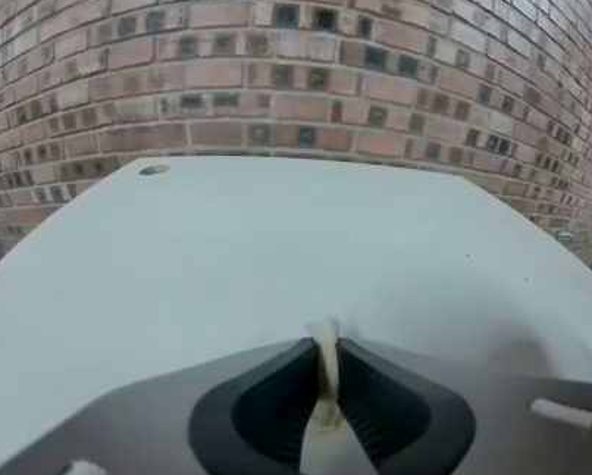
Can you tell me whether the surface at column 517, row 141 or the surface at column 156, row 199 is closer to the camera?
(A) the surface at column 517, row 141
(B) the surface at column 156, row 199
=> B
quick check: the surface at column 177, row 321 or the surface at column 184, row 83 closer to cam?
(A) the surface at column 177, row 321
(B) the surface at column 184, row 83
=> A
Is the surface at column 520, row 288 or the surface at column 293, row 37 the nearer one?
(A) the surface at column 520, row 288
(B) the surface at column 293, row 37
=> A
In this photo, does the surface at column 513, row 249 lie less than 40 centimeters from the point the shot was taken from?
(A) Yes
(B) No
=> A
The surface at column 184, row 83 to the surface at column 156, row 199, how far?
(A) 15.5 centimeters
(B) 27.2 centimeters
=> B
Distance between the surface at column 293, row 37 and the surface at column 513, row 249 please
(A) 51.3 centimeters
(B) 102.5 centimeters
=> A
